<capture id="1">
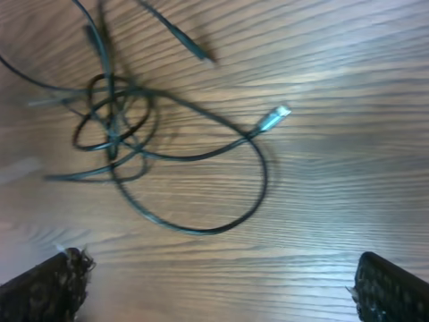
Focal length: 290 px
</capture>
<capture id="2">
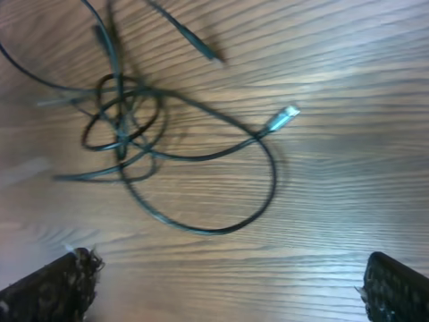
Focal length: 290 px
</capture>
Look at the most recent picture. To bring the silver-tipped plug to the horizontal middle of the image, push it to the left.
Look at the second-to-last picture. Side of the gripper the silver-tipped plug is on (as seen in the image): right
